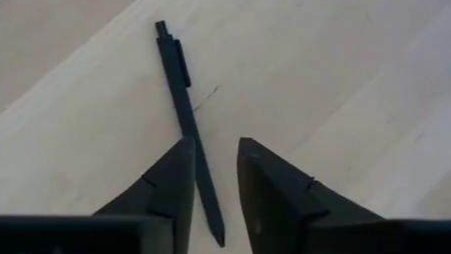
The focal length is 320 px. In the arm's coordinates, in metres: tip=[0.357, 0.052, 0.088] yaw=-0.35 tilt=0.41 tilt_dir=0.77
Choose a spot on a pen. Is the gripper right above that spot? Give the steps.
Pen: at (187, 111)
Spot straight below the gripper: (176, 133)
Gap right in the image ≈ 0.007 m
Gap up in the image ≈ 0.014 m
Image right, in the arm's axes = (cos(yaw), sin(yaw)) = (cos(-0.35), sin(-0.35)) = (0.939, -0.343)
Image up, in the arm's axes = (-sin(yaw), cos(yaw)) = (0.343, 0.939)
Move = gap right × image right + gap up × image up = 0.007 × (0.939, -0.343) + 0.014 × (0.343, 0.939) = (0.011, 0.011) m
Goal = tip + move = (0.357, 0.052) + (0.011, 0.011) = (0.368, 0.063) m
Distance to move = √(0.011² + 0.011²) = 0.016 m
Lined up (within 0.02 m)? 0.016 < 0.02, so yes
